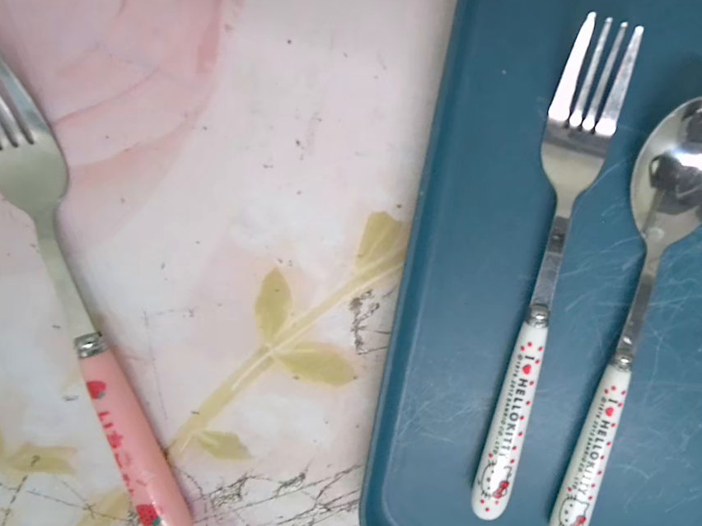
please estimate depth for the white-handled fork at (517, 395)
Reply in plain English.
The camera sees the white-handled fork at (517, 395) at a depth of 19.9 centimetres.
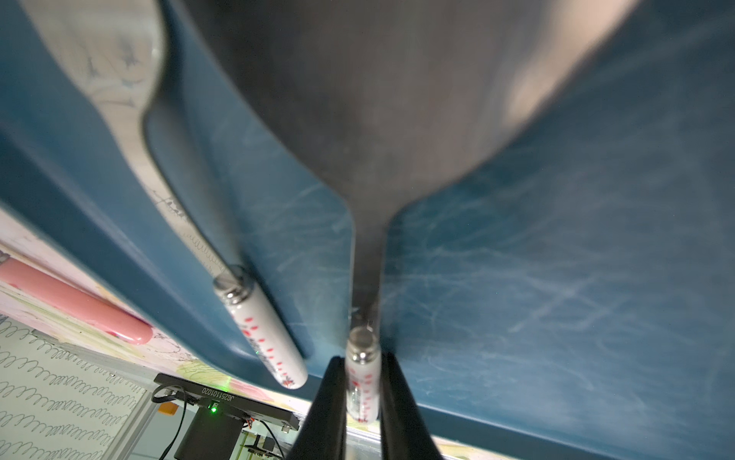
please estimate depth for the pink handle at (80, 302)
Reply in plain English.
The camera sees the pink handle at (80, 302) at a depth of 14.7 centimetres.
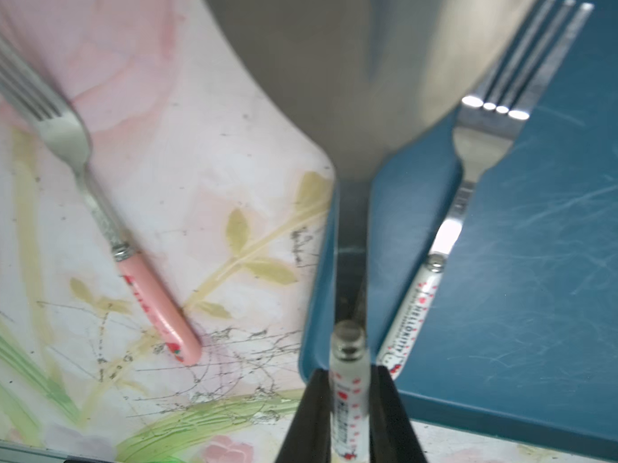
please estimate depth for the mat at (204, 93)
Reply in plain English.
The camera sees the mat at (204, 93) at a depth of 12.5 centimetres.
